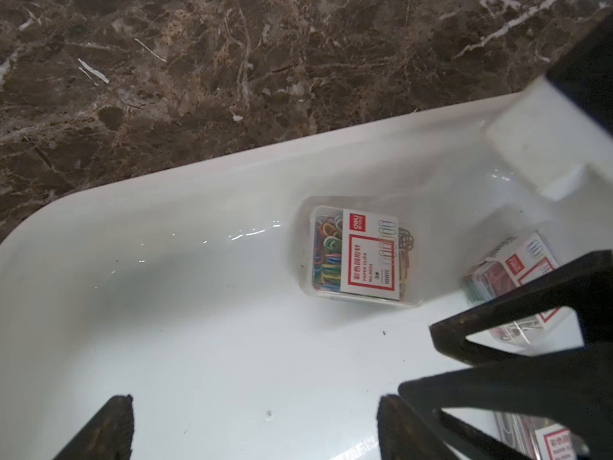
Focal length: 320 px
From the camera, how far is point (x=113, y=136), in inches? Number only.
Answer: 7.7
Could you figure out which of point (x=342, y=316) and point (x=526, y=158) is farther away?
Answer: point (x=342, y=316)
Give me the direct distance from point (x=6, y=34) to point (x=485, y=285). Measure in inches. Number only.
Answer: 13.9
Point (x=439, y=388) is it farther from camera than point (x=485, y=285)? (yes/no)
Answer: No.
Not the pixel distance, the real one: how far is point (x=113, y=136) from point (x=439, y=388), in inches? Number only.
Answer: 8.8
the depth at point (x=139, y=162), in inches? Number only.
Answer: 7.8
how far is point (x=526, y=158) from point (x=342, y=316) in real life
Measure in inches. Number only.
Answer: 5.2
